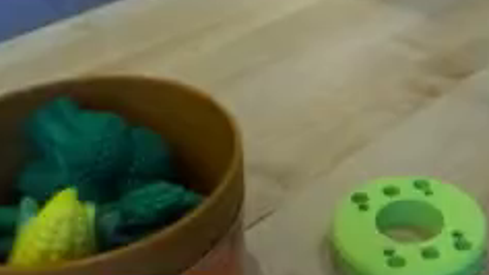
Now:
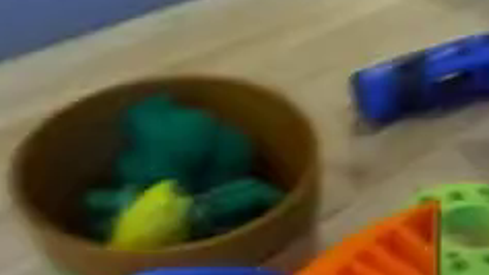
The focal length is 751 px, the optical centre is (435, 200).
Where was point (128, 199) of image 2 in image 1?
[28, 213]
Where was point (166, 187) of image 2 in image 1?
[68, 196]
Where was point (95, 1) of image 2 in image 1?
[7, 15]
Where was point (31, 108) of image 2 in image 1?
out of view
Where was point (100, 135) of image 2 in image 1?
out of view
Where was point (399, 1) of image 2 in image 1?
out of view
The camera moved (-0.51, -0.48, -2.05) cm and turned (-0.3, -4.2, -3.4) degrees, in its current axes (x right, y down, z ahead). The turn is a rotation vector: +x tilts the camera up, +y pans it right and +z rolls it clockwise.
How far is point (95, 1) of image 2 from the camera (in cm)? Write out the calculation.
In image 1: (7, 15)
Lens distortion: small
Corrected for the turn = (7, 15) rotated by (0.3, 4.2, 3.4) degrees = (88, -5)
Parallax in x = 88 - 95 = -7 px, too small to triangulate
Estimated depth: about 151.4 cm
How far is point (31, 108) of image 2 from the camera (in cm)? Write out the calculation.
In image 1: out of view, so can't triangulate
Estimated depth: about 54.2 cm
